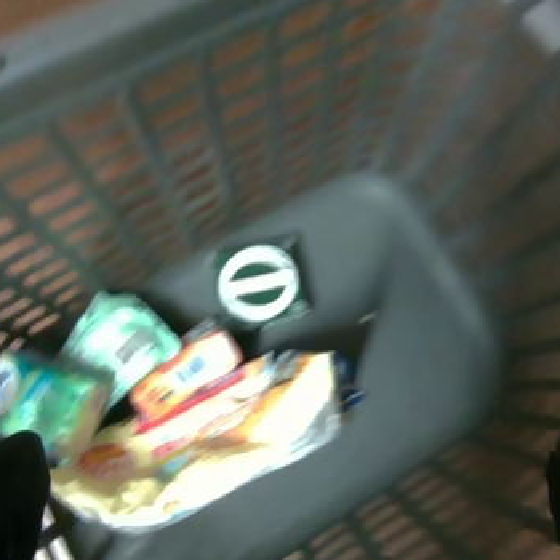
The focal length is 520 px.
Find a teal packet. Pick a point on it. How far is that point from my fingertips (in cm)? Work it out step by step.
Where the fingertips would meet: at (287, 463), depth ≈ 9.5 cm
Teal packet: at (120, 341), depth ≈ 36.0 cm
Ahead = object depth - fingertip depth = 36.0 - 9.5 = 26.5 cm
Right of the fingertips ≈ -11.9 cm
Down from the fingertips ≈ 0.9 cm
Distance = √(ahead² + right² + down²) = √(26.5² + (-11.9)² + 0.9²) = 29.1 cm
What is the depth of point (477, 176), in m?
0.320
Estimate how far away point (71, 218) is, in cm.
26.9
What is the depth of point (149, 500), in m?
0.306
